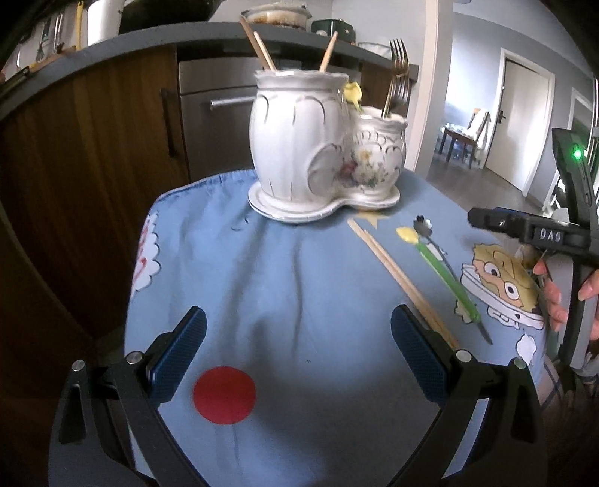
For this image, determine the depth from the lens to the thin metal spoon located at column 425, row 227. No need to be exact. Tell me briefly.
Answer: I'd estimate 10 inches.
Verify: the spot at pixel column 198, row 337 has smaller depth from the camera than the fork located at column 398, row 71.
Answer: yep
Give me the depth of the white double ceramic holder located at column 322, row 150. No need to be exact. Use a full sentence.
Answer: The camera is 7 inches from the white double ceramic holder located at column 322, row 150.
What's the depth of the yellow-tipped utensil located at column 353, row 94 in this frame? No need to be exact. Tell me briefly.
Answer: It's 9 inches away.
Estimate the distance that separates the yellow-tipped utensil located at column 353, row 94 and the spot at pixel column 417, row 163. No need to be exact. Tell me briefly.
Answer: Around 40 inches, point to point.
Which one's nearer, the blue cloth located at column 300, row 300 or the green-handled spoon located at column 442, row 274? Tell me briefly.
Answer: I'd say the blue cloth.
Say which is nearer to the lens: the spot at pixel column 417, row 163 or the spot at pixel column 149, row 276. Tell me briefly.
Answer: The spot at pixel column 149, row 276 is nearer.
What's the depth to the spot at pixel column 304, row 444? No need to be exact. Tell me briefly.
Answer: About 4 inches from the camera.
